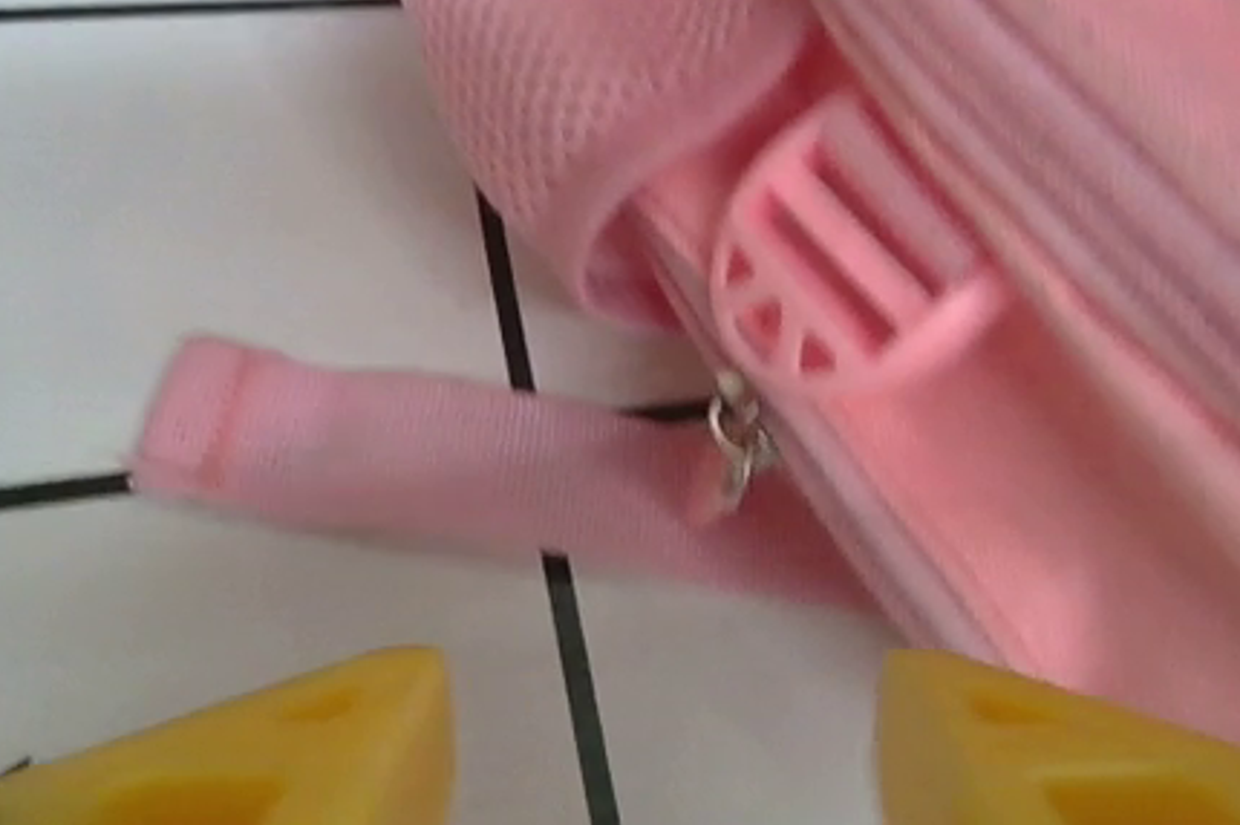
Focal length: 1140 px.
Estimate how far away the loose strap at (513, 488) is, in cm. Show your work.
True size ≈ 2.6 cm
Edges: (502, 560), (529, 397)
Apparent size = √((529 - 502)² + (560 - 397)²) = 165 px
Depth = focal length · true size / apparent size = 1140 · 2.6 / 165 = 18.0 cm
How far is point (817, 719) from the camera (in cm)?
16.1
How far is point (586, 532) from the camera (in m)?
0.171
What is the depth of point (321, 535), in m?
0.165
